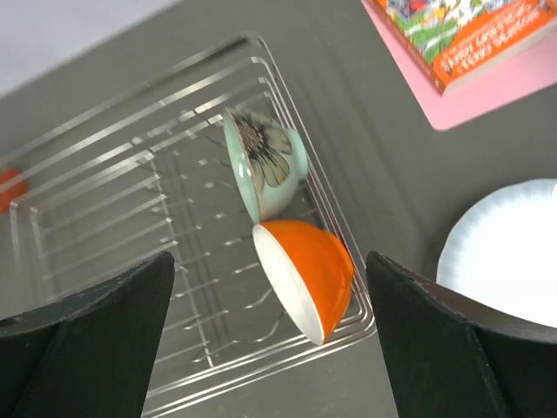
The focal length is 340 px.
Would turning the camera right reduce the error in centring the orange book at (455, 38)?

Yes.

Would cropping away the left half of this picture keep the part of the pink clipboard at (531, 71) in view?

Yes.

